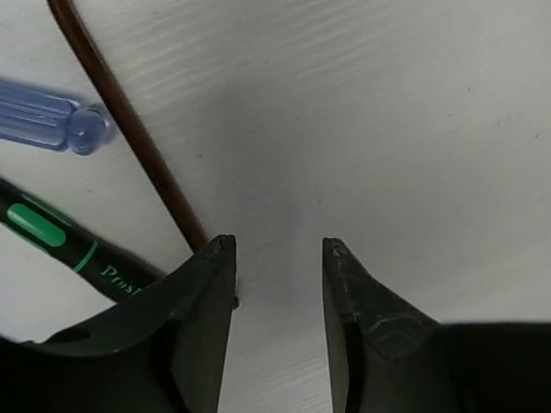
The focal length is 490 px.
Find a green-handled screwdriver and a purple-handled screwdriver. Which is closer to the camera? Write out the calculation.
Green-handled screwdriver: pixel (45, 232), depth ≈ 16.8 cm
Purple-handled screwdriver: pixel (0, 108), depth ≈ 14.5 cm
Comparison: 14.5 < 16.8
Answer: purple-handled screwdriver
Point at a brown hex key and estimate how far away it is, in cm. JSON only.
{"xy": [107, 77], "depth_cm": 15.6}
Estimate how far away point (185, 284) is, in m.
0.103
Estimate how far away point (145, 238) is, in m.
0.189
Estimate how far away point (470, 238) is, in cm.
21.7
